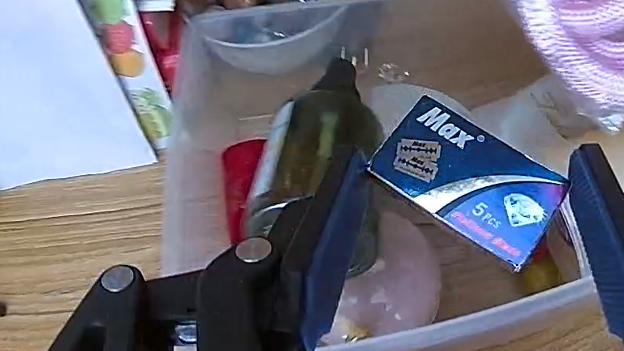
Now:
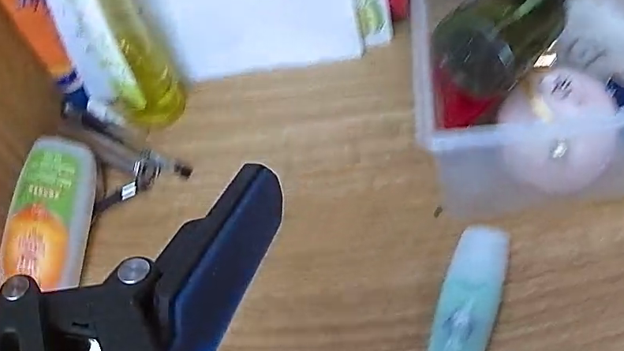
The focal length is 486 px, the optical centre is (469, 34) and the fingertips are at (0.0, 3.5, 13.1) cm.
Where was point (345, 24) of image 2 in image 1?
[130, 133]
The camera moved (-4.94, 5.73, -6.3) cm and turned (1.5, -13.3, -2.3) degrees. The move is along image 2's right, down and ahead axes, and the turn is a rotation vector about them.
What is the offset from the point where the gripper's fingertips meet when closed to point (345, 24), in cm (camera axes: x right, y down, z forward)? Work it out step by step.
Same point in image 1: (130, 133)
Lens distortion: too large to triangulate
Estimated depth ≈ 30.3 cm
Right of the camera ≈ -8.0 cm
Down from the camera ≈ -0.6 cm
From the fingertips = (right, down, depth) - fingertips = (-8.0, -0.6, 30.3) - (0.0, 3.5, 13.1) = (-8.0, -4.1, 17.2) cm
Between the fingers? no
